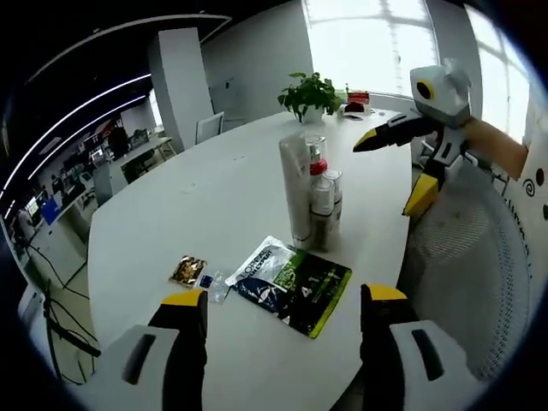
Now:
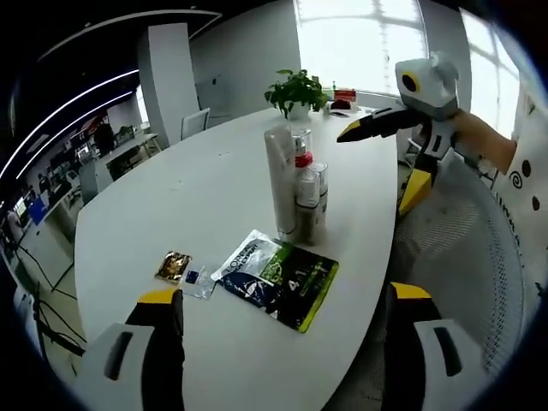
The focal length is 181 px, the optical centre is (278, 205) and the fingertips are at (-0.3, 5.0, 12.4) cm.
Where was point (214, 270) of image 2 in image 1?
[229, 275]
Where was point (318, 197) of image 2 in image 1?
[333, 205]
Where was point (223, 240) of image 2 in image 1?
[238, 244]
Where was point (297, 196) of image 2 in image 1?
[312, 204]
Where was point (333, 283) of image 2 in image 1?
[345, 290]
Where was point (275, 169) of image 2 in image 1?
[290, 178]
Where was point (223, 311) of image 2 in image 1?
[236, 315]
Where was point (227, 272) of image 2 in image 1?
[241, 278]
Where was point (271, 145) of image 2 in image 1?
[285, 155]
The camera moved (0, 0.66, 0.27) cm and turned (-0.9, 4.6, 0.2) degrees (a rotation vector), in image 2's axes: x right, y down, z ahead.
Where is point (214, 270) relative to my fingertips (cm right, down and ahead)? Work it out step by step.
Same point in image 1: (229, 275)
Lens distortion: small
With the camera's turn undone = (229, 275) rotated by (0.9, -4.6, -0.2) degrees = (214, 274)
Disparity in y = 274 - 270 = 4 px, too small to triangulate
Estimated depth ~ 26.2 cm
Right of the camera ~ -10.1 cm
Down from the camera ~ 10.4 cm
Offset = (right, down, depth) - fingertips = (-10.1, 10.4, 26.2) - (-0.3, 5.0, 12.4) = (-9.8, 5.4, 13.8) cm
Would the fingertips close on that exact spot? no
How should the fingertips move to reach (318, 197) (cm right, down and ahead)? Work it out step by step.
Same point in image 1: (333, 205)
Lens distortion: small
With the camera's turn undone = (333, 205) rotated by (0.9, -4.6, -0.2) degrees = (317, 202)
Disparity in y = 202 - 197 = 5 px, too small to triangulate
Estimated depth ~ 23.9 cm
Right of the camera = (x - centre x) * depth / focal length = (318 - 278) * 23.9 / 181 = 5.3 cm
Down from the camera = (y - centre y) * depth / focal length = (197 - 205) * 23.9 / 181 = -1.1 cm
Offset = (right, down, depth) - fingertips = (5.3, -1.1, 23.9) - (-0.3, 5.0, 12.4) = (5.6, -6.1, 11.5) cm
Would the fingertips close on that exact spot? no
